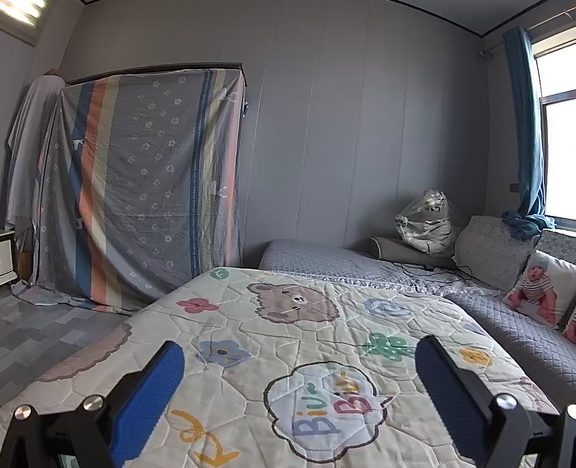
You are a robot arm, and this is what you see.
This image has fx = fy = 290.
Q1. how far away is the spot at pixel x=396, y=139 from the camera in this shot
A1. 2.23m

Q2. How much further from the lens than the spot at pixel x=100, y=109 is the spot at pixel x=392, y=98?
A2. 0.60m

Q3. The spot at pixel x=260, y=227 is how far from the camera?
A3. 2.27m

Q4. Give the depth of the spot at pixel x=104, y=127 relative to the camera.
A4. 1.60m

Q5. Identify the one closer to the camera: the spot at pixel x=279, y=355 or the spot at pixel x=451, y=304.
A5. the spot at pixel x=279, y=355

